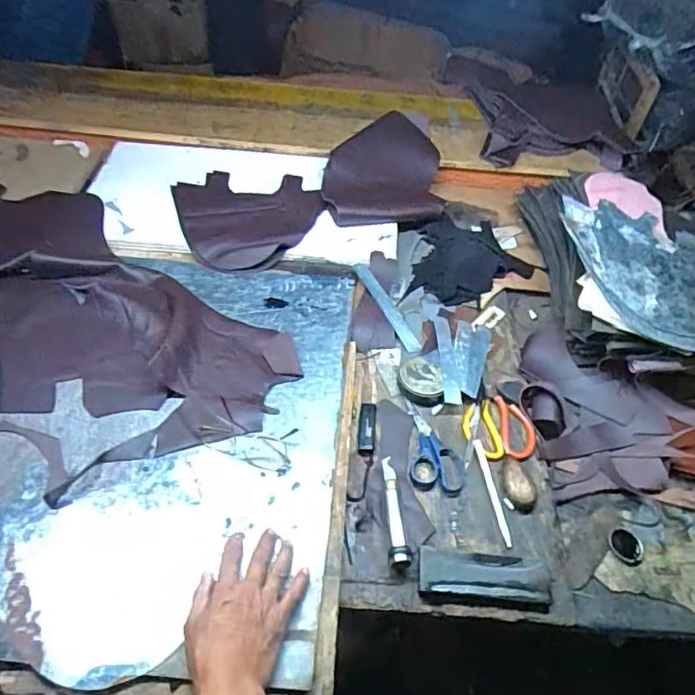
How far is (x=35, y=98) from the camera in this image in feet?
3.72

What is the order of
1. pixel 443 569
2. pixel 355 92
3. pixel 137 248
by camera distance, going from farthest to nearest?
1. pixel 355 92
2. pixel 137 248
3. pixel 443 569

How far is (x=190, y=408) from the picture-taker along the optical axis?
74.4 cm

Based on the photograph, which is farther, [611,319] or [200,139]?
[200,139]

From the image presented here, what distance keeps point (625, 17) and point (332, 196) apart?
2.921 feet

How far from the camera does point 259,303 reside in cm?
90.0

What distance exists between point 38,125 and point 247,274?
61.1 cm

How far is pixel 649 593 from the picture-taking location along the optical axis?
25.77 inches

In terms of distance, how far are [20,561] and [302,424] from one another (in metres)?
0.35

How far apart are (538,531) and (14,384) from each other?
732 mm

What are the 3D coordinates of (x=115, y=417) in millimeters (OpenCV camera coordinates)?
(-308, 93, 726)

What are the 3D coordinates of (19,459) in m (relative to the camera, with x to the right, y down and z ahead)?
(-0.405, 0.138, 0.675)

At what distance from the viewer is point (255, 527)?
0.63 metres

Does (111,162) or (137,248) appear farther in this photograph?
(111,162)

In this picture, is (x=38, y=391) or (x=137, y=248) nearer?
(x=38, y=391)

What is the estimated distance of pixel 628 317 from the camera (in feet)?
2.53

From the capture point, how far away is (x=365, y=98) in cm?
128.2

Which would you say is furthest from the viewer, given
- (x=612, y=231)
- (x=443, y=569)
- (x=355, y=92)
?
(x=355, y=92)

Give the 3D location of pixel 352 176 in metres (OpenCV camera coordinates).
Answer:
(0.010, -0.337, 1.079)

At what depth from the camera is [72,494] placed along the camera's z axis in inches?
25.38

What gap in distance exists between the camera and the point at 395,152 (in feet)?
3.76

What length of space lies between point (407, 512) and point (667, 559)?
33.4cm

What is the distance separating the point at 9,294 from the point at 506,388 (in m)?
0.80
